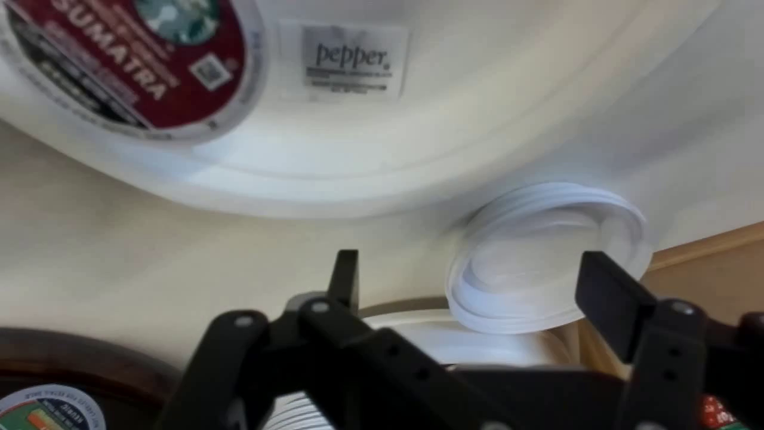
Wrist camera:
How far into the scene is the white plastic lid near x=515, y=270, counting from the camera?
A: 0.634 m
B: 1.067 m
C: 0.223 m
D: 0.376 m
C: 0.223 m
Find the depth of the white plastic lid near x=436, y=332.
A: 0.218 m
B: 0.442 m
A: 0.218 m
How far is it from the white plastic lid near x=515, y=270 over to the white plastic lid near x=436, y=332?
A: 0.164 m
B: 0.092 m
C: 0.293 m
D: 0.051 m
D: 0.051 m
